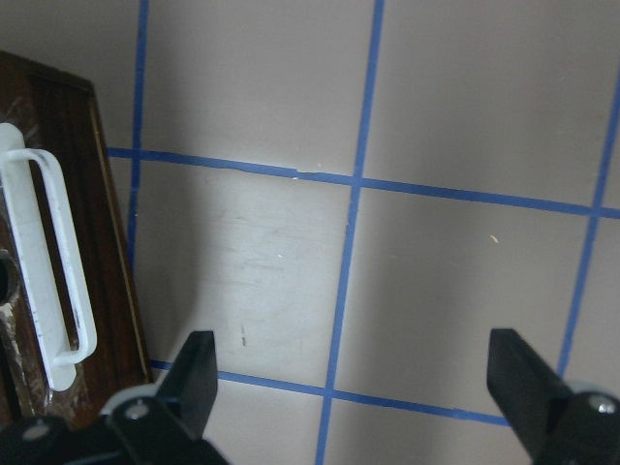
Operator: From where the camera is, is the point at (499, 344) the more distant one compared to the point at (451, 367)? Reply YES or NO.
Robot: NO.
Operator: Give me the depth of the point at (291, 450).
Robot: 512 millimeters.
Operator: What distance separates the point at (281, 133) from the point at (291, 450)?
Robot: 352 millimeters.
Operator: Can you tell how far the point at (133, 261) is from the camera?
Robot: 491 millimeters.
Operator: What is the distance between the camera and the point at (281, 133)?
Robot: 458 millimeters.
